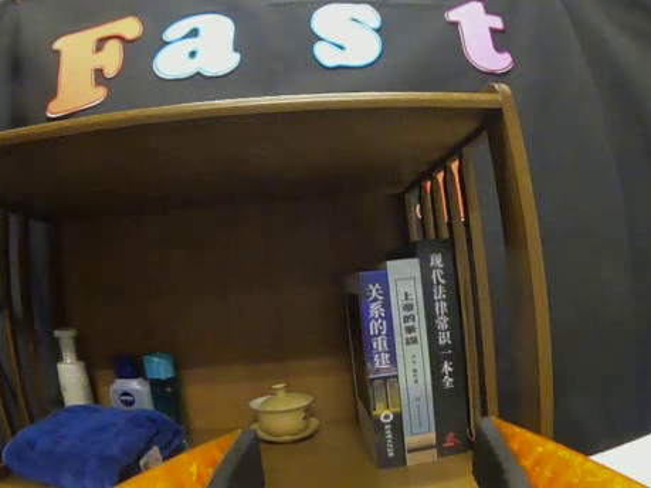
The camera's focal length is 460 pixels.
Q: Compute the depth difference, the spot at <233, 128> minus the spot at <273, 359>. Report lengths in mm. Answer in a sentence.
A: That's about -286 millimeters.
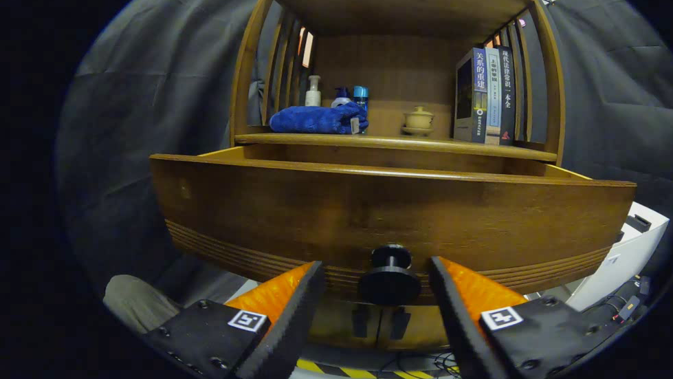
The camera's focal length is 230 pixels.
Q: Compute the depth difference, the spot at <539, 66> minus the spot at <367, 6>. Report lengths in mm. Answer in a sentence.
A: That's about 326 millimeters.
